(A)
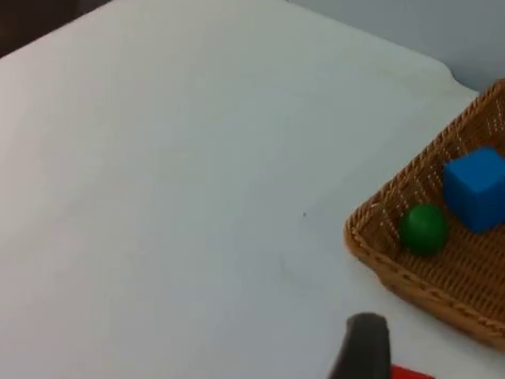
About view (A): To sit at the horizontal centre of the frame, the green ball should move left.
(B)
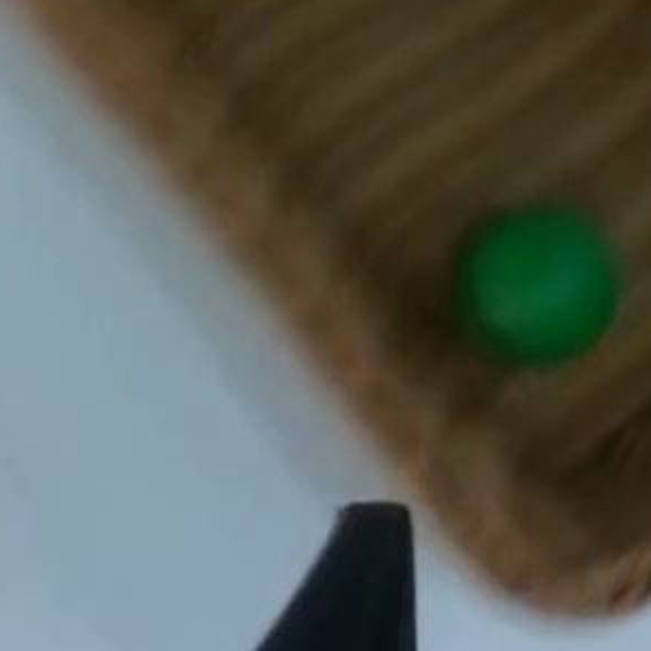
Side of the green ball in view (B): right.
